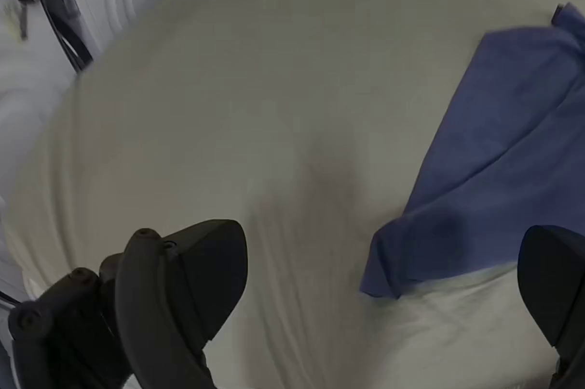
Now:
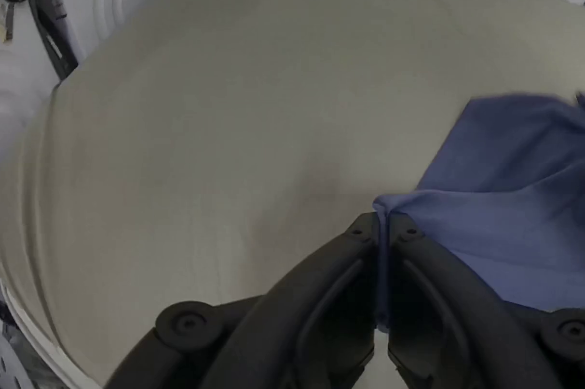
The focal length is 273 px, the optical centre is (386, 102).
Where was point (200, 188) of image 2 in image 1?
[246, 125]
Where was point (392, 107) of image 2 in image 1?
[416, 43]
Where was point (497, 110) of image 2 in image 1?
[510, 40]
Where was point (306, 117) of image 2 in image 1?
[340, 57]
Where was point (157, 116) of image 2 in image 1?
[192, 76]
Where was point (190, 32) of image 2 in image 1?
[210, 8]
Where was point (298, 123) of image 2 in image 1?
[333, 62]
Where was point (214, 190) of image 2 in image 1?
[261, 124]
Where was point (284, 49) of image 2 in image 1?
[307, 10]
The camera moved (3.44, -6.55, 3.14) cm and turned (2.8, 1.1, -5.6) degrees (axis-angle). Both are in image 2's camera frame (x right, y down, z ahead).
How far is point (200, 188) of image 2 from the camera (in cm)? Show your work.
In image 1: (246, 125)
Lens distortion: too large to triangulate
Depth by eye ≈ 22.8 cm
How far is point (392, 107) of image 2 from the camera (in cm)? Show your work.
In image 1: (416, 43)
Lens distortion: small
Without the rotation = (416, 43) rotated by (-2.8, -1.1, 5.6) degrees = (415, 60)
Disparity in y = 60 - 107 = -47 px
Pixels from centre = 60 - 102 = -42 px
Depth = (focal length · move down - pixels from centre · move ahead) / disparity = (273 · (-6.55) - (-42) · 3.14) / (-47) = (-1788.15 - (-131.88)) / (-47) = -1656.27 / (-47) = 35.2 cm
